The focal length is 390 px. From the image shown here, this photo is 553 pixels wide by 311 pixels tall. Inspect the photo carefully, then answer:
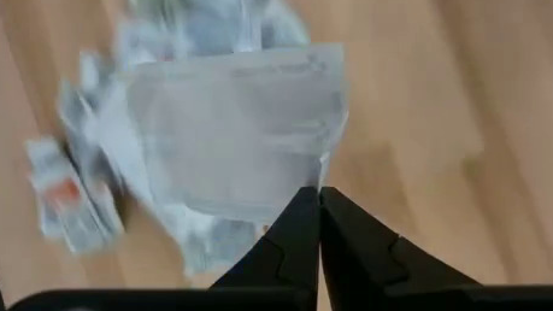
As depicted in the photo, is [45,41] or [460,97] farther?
[45,41]

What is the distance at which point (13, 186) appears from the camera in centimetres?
26.5

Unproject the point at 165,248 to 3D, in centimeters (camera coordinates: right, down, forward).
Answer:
(-6.6, 5.6, 23.9)

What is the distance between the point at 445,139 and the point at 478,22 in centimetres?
6.0

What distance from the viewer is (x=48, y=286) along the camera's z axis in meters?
0.26

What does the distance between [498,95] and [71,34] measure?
25.0 centimetres

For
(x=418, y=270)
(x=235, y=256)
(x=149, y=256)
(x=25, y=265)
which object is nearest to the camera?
(x=418, y=270)

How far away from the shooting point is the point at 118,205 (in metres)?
0.24

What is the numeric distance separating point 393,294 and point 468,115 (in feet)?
0.53

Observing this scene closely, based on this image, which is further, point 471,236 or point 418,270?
point 471,236

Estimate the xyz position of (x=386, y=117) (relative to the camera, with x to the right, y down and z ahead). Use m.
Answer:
(0.057, -0.020, 0.201)

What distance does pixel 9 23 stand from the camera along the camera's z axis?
259 millimetres

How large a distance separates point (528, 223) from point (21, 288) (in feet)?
1.01

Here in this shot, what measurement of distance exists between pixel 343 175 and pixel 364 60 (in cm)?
6.1

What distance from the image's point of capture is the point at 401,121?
0.653ft

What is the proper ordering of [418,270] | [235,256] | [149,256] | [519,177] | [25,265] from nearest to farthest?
1. [418,270]
2. [519,177]
3. [235,256]
4. [149,256]
5. [25,265]

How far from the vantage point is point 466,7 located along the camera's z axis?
18.8 cm

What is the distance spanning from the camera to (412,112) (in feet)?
0.65

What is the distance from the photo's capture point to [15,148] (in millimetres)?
263

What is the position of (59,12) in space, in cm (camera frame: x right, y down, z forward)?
(-13.8, -9.1, 24.8)

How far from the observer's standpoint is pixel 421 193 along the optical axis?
0.20m

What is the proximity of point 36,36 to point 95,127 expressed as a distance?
10.4 cm
